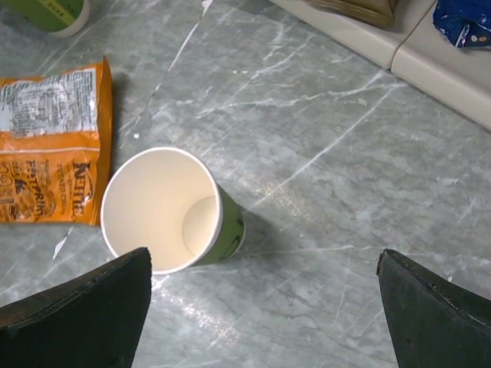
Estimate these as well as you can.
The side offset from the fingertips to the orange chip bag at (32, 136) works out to 24.7 cm left.
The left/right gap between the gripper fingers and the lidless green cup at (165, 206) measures 9.2 cm left.
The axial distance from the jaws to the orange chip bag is 22.7 cm.
